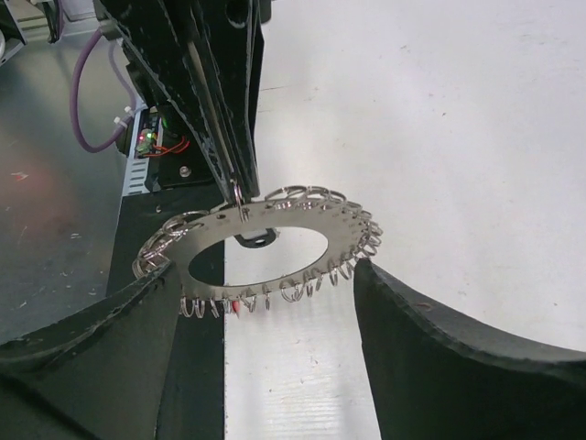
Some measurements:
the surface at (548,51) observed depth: 53.8 cm
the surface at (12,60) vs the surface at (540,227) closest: The surface at (540,227)
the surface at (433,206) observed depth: 43.3 cm
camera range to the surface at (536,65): 52.7 cm
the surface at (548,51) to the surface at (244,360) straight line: 54.8 cm
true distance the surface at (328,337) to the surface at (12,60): 69.3 cm
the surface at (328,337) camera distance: 37.2 cm
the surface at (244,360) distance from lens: 36.6 cm
